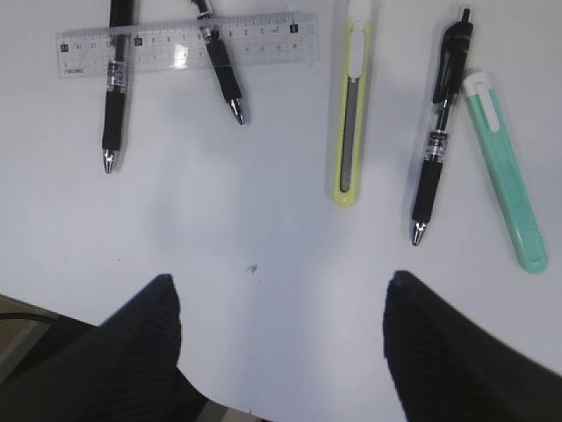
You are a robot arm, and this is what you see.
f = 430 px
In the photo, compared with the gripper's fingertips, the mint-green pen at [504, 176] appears higher.
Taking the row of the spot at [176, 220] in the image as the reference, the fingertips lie below it.
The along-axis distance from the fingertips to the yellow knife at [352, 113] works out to 0.16 metres.
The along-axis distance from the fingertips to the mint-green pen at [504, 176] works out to 0.14 metres.
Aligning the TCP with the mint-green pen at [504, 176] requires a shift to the right.
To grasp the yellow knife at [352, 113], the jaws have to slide right.
